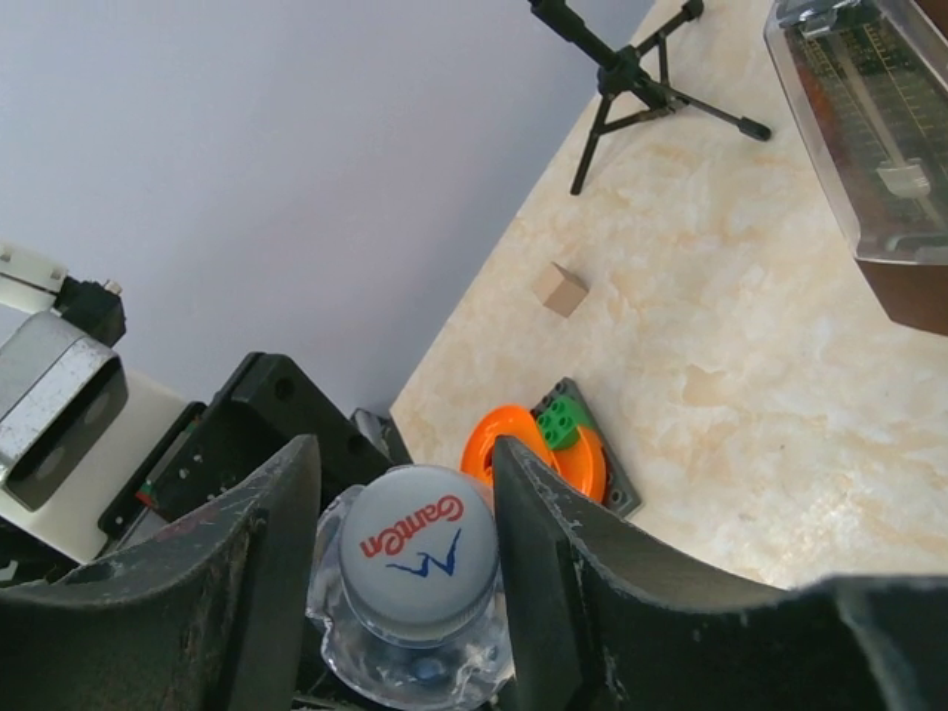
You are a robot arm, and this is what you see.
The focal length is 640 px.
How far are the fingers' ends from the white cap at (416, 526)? The gap is 0.023 m.
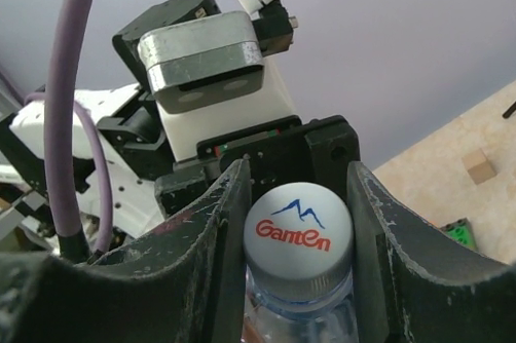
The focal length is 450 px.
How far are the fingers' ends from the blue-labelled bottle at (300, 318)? The gap is 0.047 m.
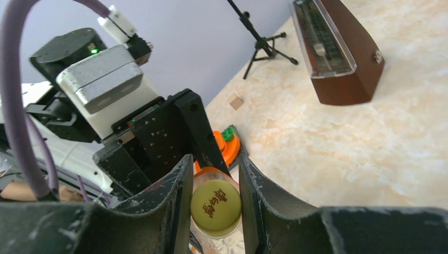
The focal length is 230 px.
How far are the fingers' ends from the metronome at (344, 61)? The gap is 0.303 m.
